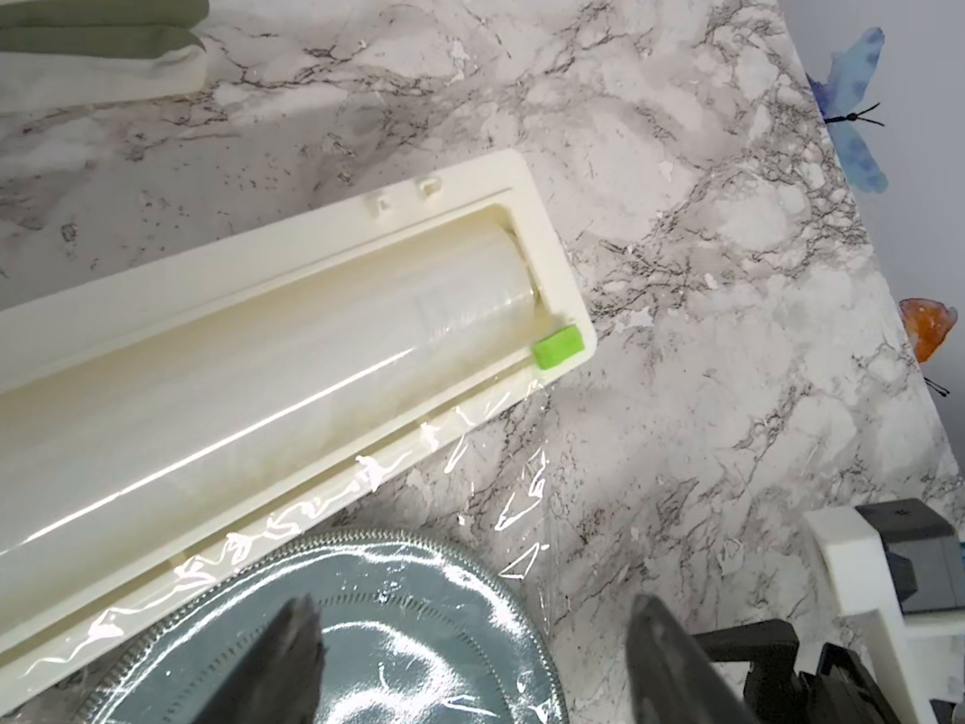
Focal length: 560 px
- How far ahead of your fingertips is the plate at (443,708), counting only the way the gripper faces in inches? A rough figure will do. Answer in JSON.
- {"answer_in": 3}
- Distance and direction, both horizontal and vertical, from the gripper's aim to the plate in inches? A rough figure will do. Answer in JSON. Use signs: + is right and up.
- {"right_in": 0, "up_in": -7}
